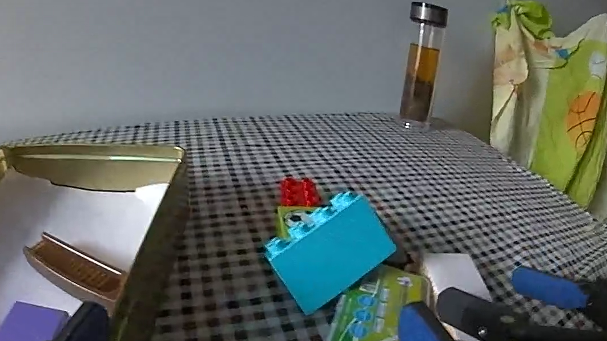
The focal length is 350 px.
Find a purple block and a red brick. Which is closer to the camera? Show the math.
Purple block: at (25, 331), depth ~ 13.9 cm
Red brick: at (297, 193), depth ~ 28.2 cm
Comparison: 13.9 < 28.2
Closer to the camera: purple block
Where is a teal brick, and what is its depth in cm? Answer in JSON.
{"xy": [328, 257], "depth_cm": 18.0}
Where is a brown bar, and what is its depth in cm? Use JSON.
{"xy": [74, 266], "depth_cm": 19.1}
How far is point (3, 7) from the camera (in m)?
0.333
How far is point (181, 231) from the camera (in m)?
0.254
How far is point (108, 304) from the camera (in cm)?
17.2
